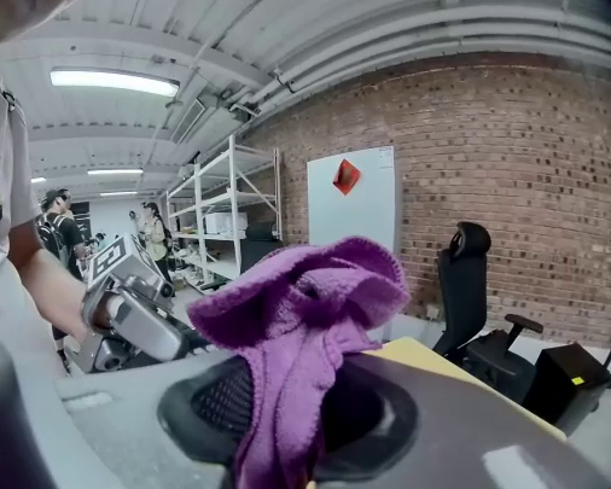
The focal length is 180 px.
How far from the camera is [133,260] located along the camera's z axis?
0.15 m

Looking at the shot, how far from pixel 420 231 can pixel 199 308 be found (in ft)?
4.92

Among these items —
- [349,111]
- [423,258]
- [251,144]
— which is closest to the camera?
[423,258]

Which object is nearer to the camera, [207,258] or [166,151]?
[207,258]

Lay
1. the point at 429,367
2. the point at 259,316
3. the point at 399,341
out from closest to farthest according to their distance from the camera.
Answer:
the point at 259,316 < the point at 429,367 < the point at 399,341

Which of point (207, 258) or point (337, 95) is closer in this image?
point (337, 95)

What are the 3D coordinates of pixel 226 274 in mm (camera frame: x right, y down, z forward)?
(-857, 324, 1858)

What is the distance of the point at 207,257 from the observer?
256.1cm

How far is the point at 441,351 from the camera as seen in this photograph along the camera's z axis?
2.381ft

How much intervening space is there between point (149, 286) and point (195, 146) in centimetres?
338.4

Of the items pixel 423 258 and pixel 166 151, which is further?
pixel 166 151

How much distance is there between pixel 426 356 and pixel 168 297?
693 millimetres

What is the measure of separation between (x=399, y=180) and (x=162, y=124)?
10.910 feet

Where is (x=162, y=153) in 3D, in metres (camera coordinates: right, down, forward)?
(-2.999, -2.004, 3.059)

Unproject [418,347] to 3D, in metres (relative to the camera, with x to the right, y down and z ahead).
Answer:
(0.391, 0.341, 0.523)

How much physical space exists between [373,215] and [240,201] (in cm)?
155.2

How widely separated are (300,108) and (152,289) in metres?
2.20

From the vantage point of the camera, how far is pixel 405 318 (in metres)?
1.36

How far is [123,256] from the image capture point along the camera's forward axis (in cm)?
14.1

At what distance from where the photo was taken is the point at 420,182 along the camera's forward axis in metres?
1.21

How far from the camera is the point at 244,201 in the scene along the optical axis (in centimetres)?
205.4

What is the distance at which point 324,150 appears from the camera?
5.448ft

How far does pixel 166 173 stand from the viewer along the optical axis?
3.79m
